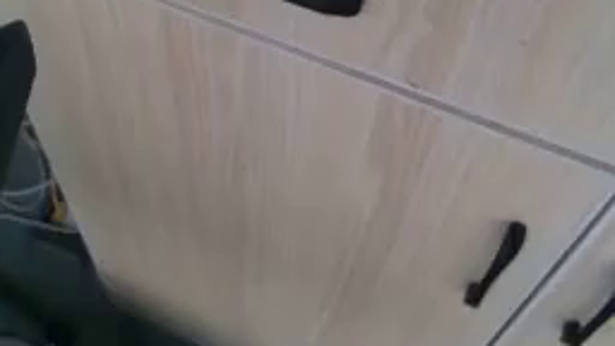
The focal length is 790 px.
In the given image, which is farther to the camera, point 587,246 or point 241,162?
point 241,162

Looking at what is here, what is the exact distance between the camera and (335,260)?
744 millimetres

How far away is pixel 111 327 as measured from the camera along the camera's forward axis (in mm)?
1318

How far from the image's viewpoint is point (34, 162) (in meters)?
1.34

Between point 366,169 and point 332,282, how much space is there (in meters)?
0.27

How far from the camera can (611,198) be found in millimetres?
460

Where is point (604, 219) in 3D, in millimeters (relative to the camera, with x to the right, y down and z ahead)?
(178, 27, 485)

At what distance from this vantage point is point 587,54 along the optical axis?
35.9cm

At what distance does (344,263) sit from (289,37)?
13.26 inches

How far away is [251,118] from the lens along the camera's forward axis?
22.03 inches

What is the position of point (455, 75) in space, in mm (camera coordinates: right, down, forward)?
(78, -52, 414)

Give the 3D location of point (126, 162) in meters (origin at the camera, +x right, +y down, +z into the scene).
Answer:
(-0.174, -0.011, 0.753)

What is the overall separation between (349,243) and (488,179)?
0.711 ft

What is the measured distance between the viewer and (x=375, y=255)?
688mm

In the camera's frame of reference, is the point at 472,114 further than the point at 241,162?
No

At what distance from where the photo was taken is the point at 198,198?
75.3cm

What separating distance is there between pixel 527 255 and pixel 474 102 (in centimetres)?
18.2

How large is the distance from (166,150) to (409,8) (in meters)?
0.35

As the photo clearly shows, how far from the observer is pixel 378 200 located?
0.59 meters

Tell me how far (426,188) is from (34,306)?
96.4 centimetres
